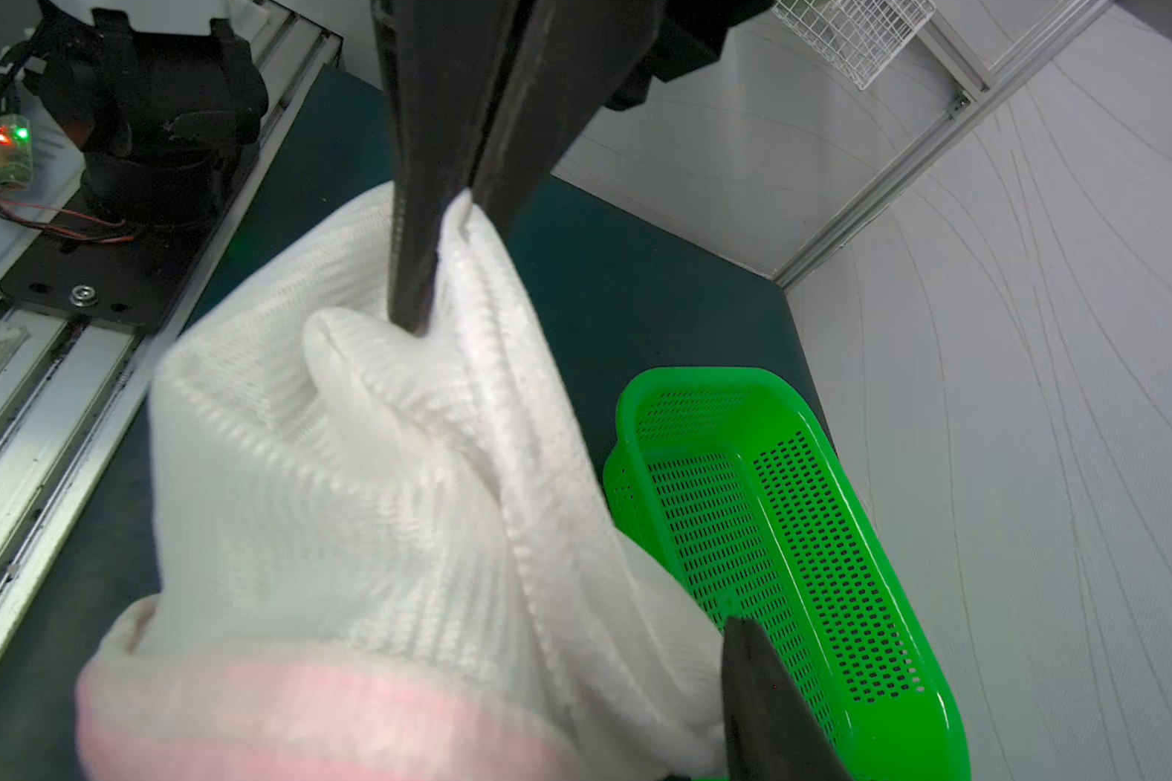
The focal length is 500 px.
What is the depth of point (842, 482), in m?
0.524
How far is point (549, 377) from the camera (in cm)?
8.8
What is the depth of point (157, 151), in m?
0.301
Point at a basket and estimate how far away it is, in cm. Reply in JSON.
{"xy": [724, 478], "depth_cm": 57.9}
